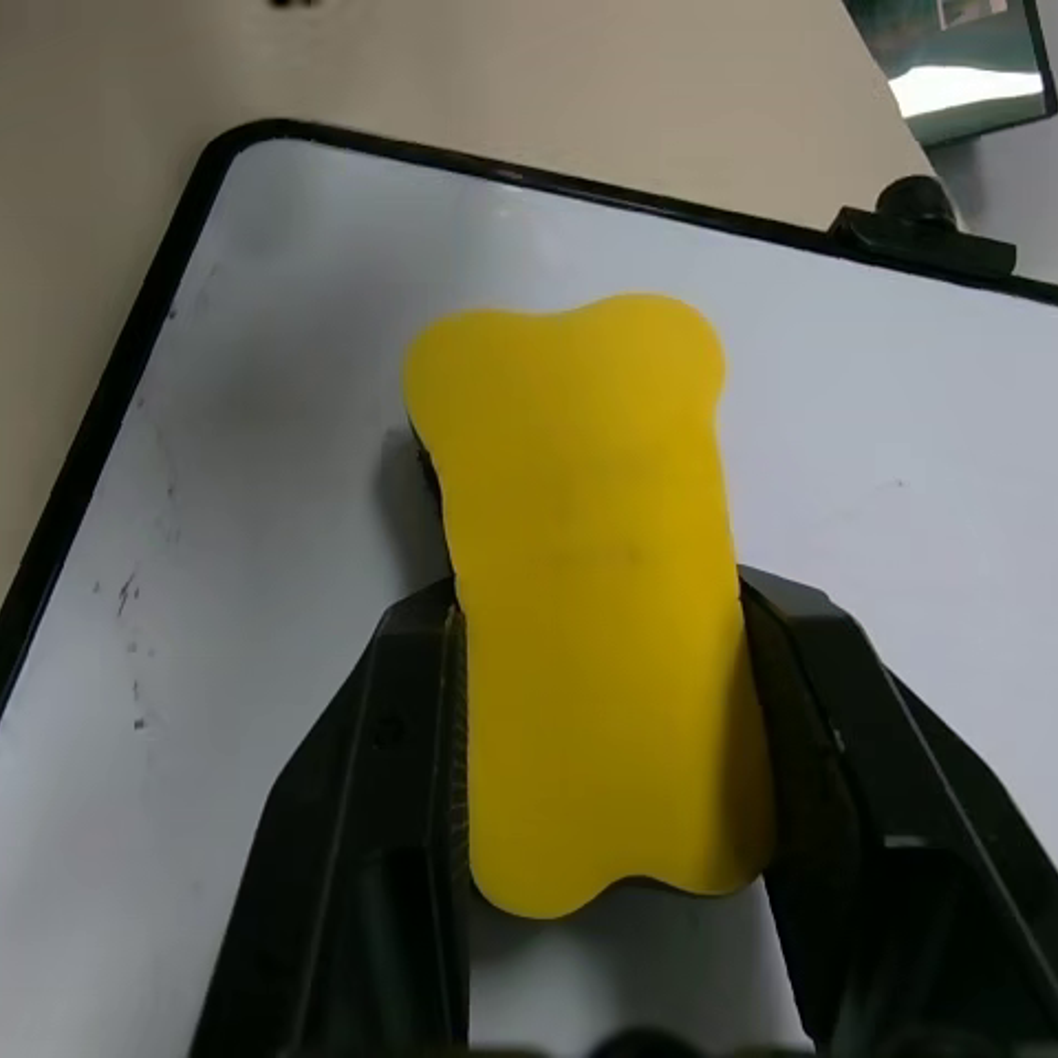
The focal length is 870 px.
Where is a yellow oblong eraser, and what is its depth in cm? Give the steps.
Location: (569, 430)
Edge pixels: (557, 314), (621, 881)
Apparent size = √((621 - 557)² + (881 - 314)²) = 571 px
Physical size ≈ 6.1 cm
Distance = focal length · physical size / apparent size = 870 · 6.1 / 571 = 9.3 cm
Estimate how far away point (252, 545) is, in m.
0.102
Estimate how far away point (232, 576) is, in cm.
10.1
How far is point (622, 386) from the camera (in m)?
0.096
